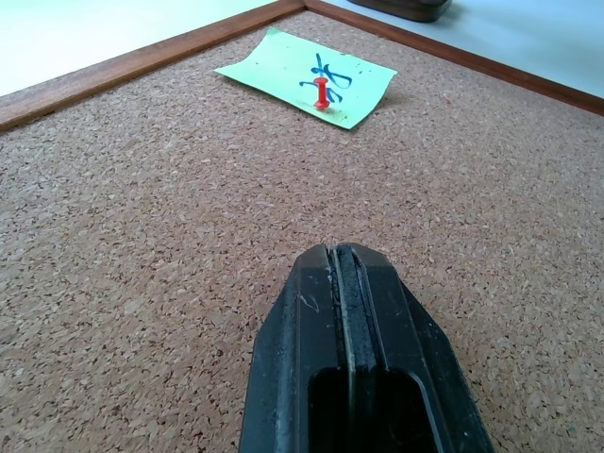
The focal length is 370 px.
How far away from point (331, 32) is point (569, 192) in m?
0.17

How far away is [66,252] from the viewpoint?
10.3 centimetres

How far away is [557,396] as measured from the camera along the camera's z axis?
93mm

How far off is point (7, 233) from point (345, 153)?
11.6cm

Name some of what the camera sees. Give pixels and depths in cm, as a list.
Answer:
- red pin [323, 95]: 17.3 cm

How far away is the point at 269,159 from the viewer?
0.14 meters

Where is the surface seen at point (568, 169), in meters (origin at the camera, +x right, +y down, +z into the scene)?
(0.117, -0.028, 0.161)

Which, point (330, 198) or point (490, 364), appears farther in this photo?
point (330, 198)

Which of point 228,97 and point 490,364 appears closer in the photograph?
point 490,364

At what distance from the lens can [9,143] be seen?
0.425ft

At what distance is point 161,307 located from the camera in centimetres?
9.6

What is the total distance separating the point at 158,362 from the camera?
87mm

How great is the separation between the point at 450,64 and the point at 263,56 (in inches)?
4.43

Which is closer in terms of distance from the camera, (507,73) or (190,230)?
(190,230)

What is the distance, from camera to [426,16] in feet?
0.87

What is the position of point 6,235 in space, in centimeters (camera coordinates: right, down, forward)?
(-8.6, 0.1, 10.5)

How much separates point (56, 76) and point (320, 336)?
18.2 cm

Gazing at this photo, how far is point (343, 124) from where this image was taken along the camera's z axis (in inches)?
6.41
